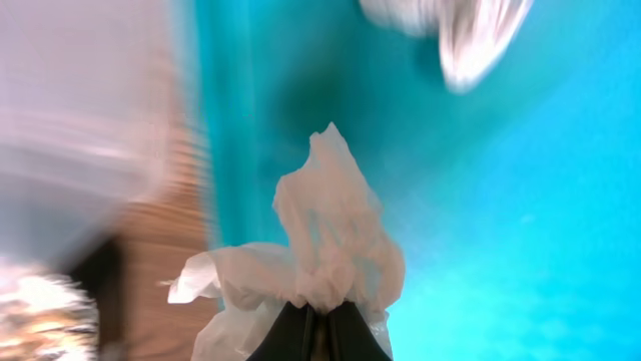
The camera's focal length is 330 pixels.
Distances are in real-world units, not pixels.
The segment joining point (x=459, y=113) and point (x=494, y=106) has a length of 13 mm.
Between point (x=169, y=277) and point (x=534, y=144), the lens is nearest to point (x=534, y=144).
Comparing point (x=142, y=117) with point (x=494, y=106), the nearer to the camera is point (x=494, y=106).
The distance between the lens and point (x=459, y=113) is 128 mm.
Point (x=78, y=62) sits 148 mm from the camera.
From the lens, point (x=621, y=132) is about 120 mm away.
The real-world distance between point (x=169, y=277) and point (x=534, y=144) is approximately 204 mm.
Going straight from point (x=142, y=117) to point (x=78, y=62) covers 37 mm.
